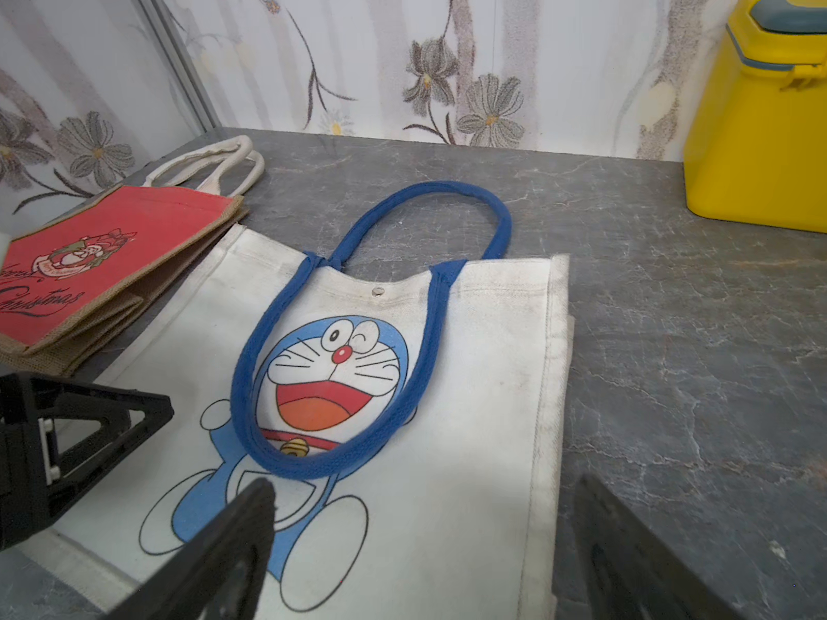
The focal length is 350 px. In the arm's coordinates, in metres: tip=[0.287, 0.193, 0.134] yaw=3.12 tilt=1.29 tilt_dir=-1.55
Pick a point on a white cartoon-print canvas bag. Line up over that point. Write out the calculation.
White cartoon-print canvas bag: at (383, 394)
Spot straight below the gripper: (451, 597)
Error right in the image ≈ -0.040 m
Error up in the image ≈ 0.104 m
Image right, in the arm's axes = (cos(yaw), sin(yaw)) = (cos(3.12), sin(3.12)) = (-1.000, 0.022)
Image up, in the arm's axes = (-sin(yaw), cos(yaw)) = (-0.022, -1.000)
Move = error right · image right + error up · image up = -0.040 · (-1.000, 0.022) + 0.104 · (-0.022, -1.000) = (0.038, -0.105) m
New position = tip + move = (0.287, 0.193) + (0.038, -0.105) = (0.325, 0.088) m
Length of the move = √(0.038² + (-0.105)²) = 0.112 m
Already lined up (within 0.02 m)? 0.112 ≥ 0.02, so no
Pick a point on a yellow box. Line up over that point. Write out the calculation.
Yellow box: at (797, 136)
Spot straight below the gripper: (451, 597)
Error right in the image ≈ 0.302 m
Error up in the image ≈ 0.258 m
Image right, in the arm's axes = (cos(yaw), sin(yaw)) = (cos(3.12), sin(3.12)) = (-1.000, 0.022)
Image up, in the arm's axes = (-sin(yaw), cos(yaw)) = (-0.022, -1.000)
Move = error right · image right + error up · image up = 0.302 · (-1.000, 0.022) + 0.258 · (-0.022, -1.000) = (-0.308, -0.251) m
New position = tip + move = (0.287, 0.193) + (-0.308, -0.251) = (-0.021, -0.058) m
Length of the move = √((-0.308)² + (-0.251)²) = 0.397 m
Already lined up (within 0.02 m)? 0.397 ≥ 0.02, so no
